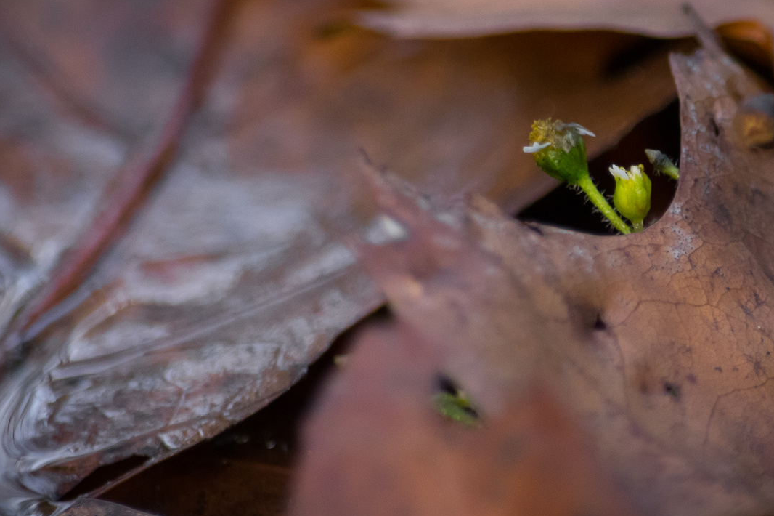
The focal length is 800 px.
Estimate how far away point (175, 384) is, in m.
0.077
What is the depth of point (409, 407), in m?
0.059
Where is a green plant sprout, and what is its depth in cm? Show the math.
Location: (569, 162)
Opposite edges: (536, 121), (624, 232)
Span in the image = √((624 − 536)² + (232 − 121)²) = 142 px
Real span ≈ 1.3 cm
Distance from the camera = focal length × real span ÷ span in the image = 800 × 1.3 ÷ 142 = 7.3 cm
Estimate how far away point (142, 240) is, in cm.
9.3
